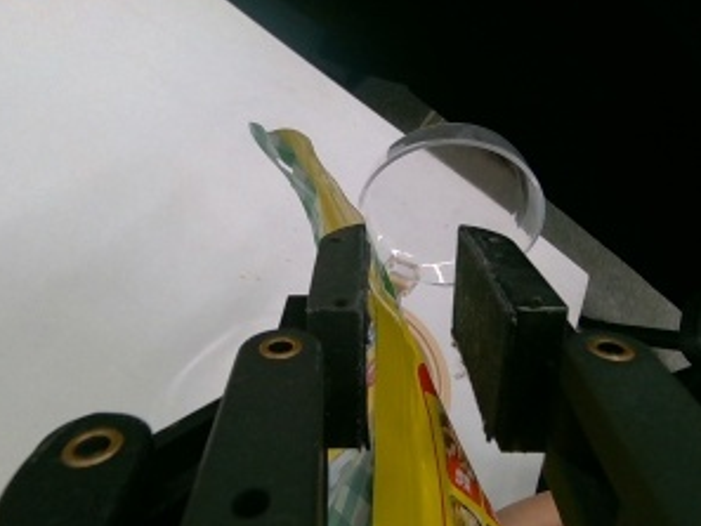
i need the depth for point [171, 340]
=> 11.6 inches.
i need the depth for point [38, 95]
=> 13.3 inches.
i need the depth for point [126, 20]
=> 15.7 inches.
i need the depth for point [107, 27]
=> 15.3 inches.
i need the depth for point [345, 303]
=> 3.1 inches.
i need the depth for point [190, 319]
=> 12.0 inches.
